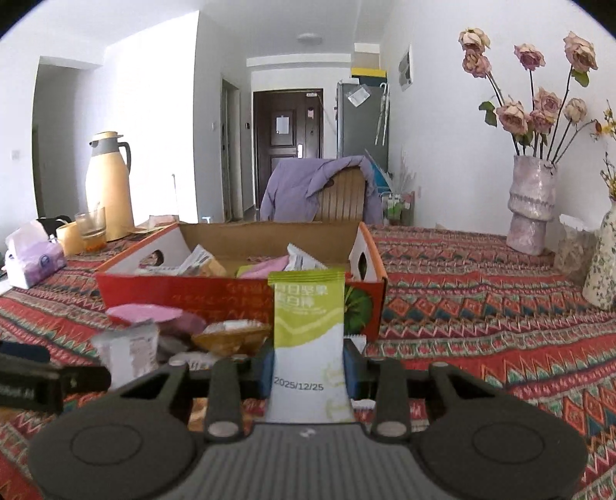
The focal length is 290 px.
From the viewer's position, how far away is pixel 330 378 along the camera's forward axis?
4.74 inches

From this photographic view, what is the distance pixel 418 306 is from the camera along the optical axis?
34.8cm

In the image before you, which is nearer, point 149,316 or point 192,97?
point 149,316

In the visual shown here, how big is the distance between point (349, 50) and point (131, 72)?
9.940ft

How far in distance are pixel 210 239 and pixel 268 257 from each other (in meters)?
0.110

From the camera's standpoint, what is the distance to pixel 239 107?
3.662 metres

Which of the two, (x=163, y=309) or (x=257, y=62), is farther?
(x=257, y=62)

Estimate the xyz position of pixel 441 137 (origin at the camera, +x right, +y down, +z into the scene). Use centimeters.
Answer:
(75.7, -79.9, 136.3)

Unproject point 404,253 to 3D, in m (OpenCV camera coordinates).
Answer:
(0.186, -0.049, 0.538)

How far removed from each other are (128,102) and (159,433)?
354.2 cm

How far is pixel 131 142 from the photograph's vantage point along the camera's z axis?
2441 millimetres

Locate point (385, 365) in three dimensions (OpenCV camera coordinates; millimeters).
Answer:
(26, 29, 91)

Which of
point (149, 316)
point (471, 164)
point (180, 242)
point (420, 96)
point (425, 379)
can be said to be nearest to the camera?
point (425, 379)

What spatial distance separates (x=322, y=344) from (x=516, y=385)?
20.6 centimetres

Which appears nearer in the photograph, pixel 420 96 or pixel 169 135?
pixel 420 96

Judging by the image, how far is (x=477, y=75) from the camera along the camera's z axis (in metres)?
0.448

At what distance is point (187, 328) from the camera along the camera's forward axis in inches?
8.92

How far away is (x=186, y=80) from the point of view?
219.1 cm

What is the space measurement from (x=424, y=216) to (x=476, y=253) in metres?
1.331

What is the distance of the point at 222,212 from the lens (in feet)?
11.498

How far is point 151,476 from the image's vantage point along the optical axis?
1.45 inches

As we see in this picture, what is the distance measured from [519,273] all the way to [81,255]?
986mm

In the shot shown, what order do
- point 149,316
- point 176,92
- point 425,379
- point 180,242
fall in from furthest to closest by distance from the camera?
1. point 176,92
2. point 180,242
3. point 149,316
4. point 425,379
